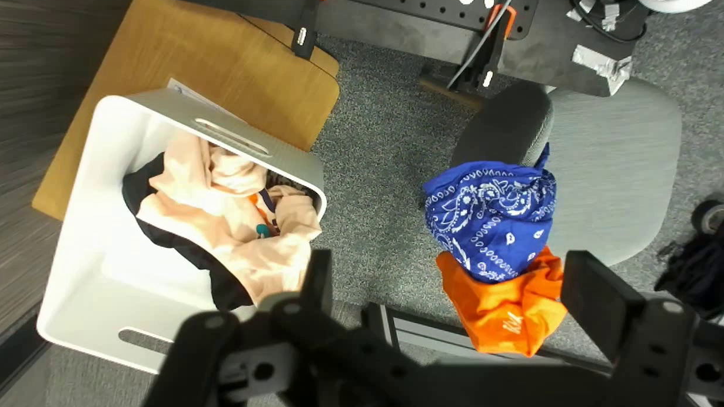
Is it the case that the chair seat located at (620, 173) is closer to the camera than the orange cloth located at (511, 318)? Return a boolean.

false

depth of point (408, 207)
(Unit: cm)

147.3 cm

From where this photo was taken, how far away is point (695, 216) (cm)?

151.4 cm

